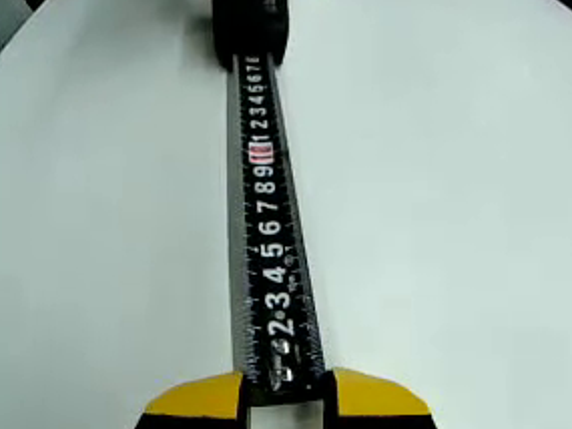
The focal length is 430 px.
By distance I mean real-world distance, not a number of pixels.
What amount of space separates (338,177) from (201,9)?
195 millimetres

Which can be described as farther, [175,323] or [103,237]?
[103,237]

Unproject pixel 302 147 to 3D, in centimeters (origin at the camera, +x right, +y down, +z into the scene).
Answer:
(0.8, -3.1, 19.8)

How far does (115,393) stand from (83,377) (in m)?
0.013

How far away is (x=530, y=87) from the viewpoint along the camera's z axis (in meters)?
0.241

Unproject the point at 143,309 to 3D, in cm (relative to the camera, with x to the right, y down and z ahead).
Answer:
(-5.1, 3.5, 14.6)

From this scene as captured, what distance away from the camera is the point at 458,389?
0.425 ft

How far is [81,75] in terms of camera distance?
23.6 cm

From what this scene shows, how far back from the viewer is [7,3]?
302mm

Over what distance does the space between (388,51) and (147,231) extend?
0.189 metres

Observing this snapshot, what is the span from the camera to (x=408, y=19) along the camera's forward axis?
0.288 metres

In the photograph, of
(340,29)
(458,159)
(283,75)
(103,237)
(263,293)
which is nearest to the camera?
(263,293)

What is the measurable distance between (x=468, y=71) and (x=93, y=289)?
247mm

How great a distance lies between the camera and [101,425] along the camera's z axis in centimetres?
11.8

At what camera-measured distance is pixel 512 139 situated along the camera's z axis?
207 mm

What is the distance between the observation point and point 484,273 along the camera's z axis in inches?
6.21

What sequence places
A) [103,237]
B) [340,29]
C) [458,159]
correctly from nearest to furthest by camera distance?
[103,237]
[458,159]
[340,29]

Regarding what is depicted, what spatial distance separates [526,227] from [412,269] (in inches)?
2.47

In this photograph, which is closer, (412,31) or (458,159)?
(458,159)

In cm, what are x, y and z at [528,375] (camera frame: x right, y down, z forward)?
(8.8, 6.2, 13.1)

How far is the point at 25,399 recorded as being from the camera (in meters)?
0.119

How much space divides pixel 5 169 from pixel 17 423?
13.1 centimetres
